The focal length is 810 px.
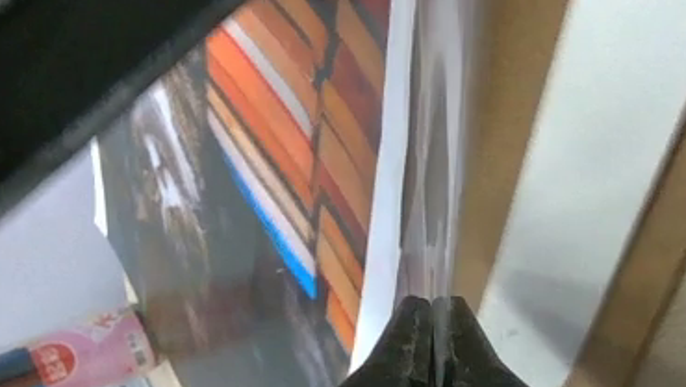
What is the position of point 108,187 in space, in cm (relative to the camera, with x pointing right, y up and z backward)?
(-13.6, 0.3, -49.4)

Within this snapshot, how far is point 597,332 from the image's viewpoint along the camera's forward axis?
0.127 m

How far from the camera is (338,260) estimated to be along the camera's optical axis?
214 mm

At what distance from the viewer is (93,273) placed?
0.610m

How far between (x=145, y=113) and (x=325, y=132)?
179 mm

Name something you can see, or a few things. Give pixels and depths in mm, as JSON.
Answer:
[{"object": "sheet", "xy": [384, 123], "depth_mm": 170}]

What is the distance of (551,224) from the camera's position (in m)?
0.131

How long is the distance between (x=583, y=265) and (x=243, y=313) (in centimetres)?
20.3

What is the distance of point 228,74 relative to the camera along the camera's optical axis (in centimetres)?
25.3

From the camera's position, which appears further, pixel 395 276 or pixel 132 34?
pixel 395 276

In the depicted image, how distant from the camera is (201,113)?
11.27 inches

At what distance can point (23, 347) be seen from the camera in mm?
480

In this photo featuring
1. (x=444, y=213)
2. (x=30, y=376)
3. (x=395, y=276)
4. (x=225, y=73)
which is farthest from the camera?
(x=30, y=376)

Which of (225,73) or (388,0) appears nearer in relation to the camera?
(388,0)

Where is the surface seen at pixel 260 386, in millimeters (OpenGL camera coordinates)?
(-31, -76, -318)

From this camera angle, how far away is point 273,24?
21.2 centimetres

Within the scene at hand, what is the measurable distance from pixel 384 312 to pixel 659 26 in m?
0.111

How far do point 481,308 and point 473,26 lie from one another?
0.056m
